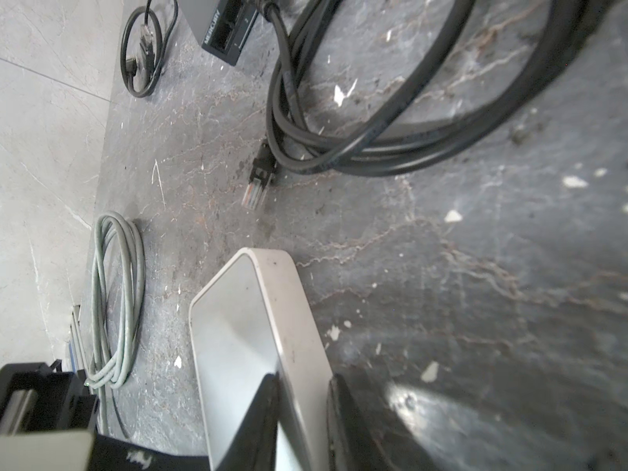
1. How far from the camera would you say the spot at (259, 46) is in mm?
Close to 160 mm.
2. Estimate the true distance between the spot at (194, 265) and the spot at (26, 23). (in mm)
It's about 633 mm.
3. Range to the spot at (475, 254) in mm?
77 mm, roughly.
